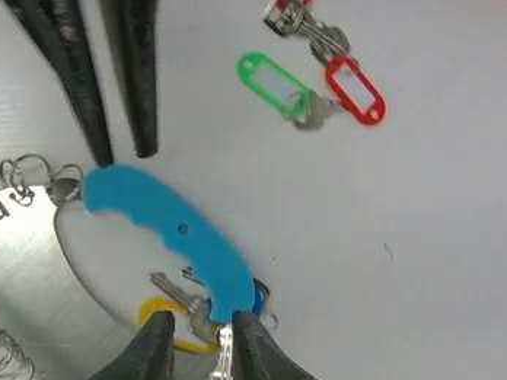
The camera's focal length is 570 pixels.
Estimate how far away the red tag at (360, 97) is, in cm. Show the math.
Physical span: about 4.7 cm
Edge pixels: (332, 59), (378, 121)
Span in pixels = sqrt((378 - 332)^2 + (121 - 59)^2) = 77 px
Distance from the camera = focal length * physical span / span in pixels = 570 * 4.7 / 77 = 34.8 cm
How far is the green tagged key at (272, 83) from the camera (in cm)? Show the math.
Physical span: about 5.0 cm
Edge pixels: (241, 58), (307, 111)
Span in pixels = sqrt((307 - 241)^2 + (111 - 58)^2) = 85 px
Distance from the camera = focal length * physical span / span in pixels = 570 * 5.0 / 85 = 33.5 cm
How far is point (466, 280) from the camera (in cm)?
35.9
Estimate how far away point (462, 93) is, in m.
0.366
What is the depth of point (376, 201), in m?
0.348
